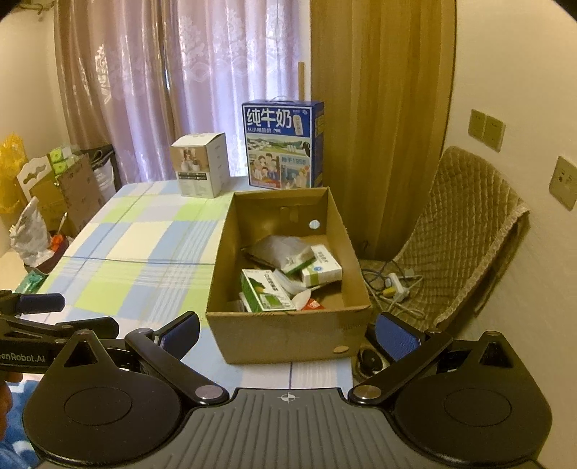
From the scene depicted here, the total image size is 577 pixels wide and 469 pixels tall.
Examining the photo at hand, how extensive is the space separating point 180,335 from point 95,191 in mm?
1795

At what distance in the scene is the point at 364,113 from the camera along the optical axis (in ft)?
2.60

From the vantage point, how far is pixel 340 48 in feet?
2.16

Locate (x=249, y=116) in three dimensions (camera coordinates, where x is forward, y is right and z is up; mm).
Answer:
(727, -107, 390)

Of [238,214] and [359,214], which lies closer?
[238,214]

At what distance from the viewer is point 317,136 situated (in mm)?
719

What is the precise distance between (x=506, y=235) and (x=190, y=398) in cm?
69.3

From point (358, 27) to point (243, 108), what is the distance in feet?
1.49

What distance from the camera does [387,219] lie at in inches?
41.55

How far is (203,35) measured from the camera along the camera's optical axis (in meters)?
1.21

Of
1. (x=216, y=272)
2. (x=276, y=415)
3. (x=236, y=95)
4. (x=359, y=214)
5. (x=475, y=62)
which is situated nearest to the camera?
(x=276, y=415)

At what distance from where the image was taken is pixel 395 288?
902mm

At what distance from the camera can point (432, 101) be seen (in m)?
0.74

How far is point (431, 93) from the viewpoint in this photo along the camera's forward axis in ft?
2.38

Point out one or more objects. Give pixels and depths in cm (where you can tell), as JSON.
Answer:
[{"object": "yellow bag", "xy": [10, 162]}, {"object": "white bag", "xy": [30, 238]}, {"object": "quilted chair", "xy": [465, 245], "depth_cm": 65.4}, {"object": "brown carton", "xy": [77, 193], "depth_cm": 119.4}, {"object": "table", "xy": [144, 252], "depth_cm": 63.3}]

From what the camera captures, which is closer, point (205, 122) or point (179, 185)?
point (179, 185)

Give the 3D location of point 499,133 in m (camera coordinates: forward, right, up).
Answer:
(0.523, 0.592, 0.320)

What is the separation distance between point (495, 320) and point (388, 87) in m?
0.80
